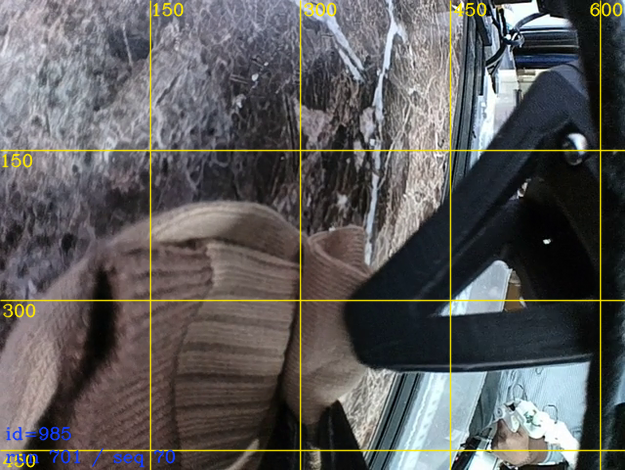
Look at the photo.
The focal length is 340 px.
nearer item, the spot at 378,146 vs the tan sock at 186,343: The tan sock at 186,343
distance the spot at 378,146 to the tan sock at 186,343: 10.5 centimeters
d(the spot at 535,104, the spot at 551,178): 1.8 centimeters
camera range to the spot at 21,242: 4.3 centimeters
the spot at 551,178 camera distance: 6.6 centimeters
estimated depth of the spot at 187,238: 6.2 centimeters
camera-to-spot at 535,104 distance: 6.1 centimeters
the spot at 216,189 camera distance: 7.5 centimeters
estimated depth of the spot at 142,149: 6.0 centimeters
